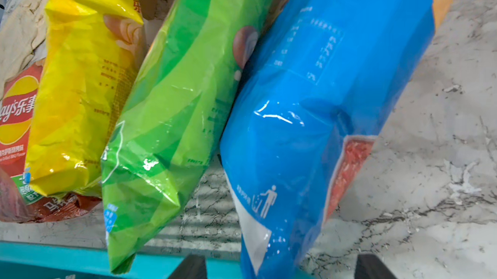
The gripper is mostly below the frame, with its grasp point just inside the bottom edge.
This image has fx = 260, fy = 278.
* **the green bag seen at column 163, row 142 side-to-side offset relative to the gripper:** Left 62 millimetres.
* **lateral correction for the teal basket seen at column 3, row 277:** Left.
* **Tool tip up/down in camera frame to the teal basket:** Down.
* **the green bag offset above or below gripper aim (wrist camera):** Up 17 millimetres.
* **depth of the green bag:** 141 millimetres.
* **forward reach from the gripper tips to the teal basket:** 91 millimetres.
